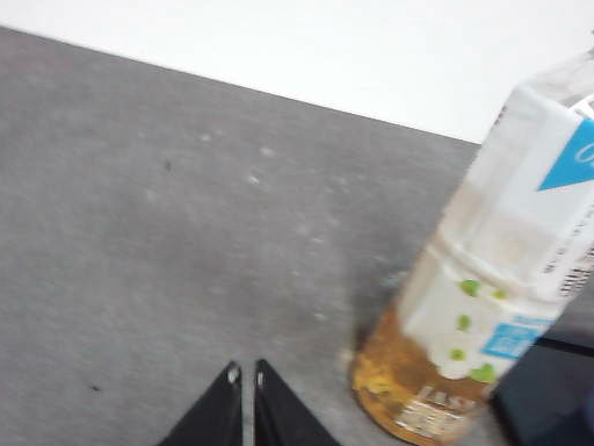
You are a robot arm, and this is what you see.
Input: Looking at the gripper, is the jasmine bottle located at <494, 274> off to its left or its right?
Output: I'm going with right.
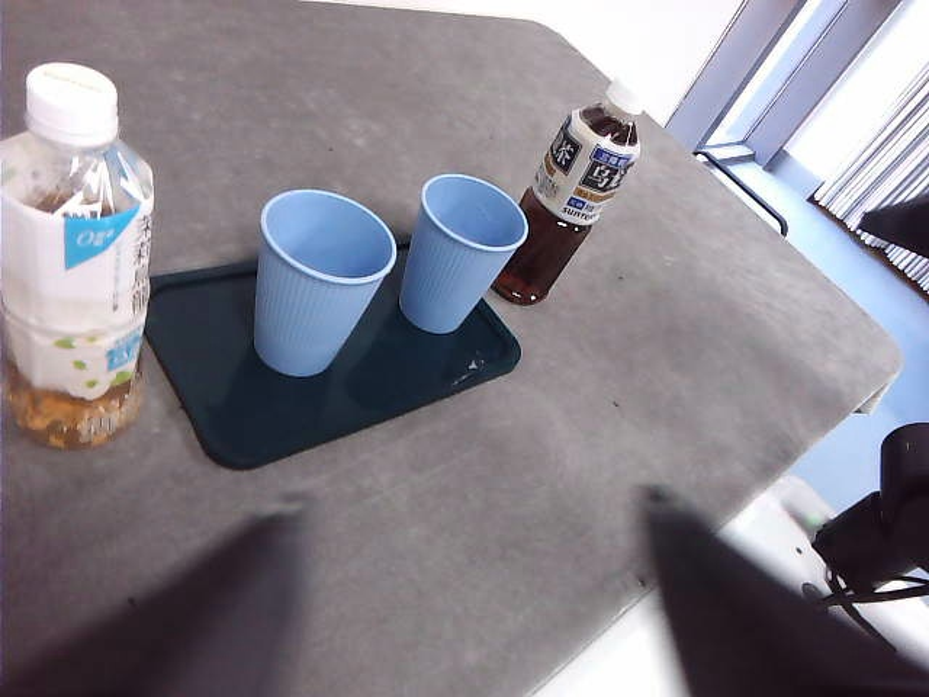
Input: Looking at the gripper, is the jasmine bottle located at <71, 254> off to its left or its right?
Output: I'm going with left.
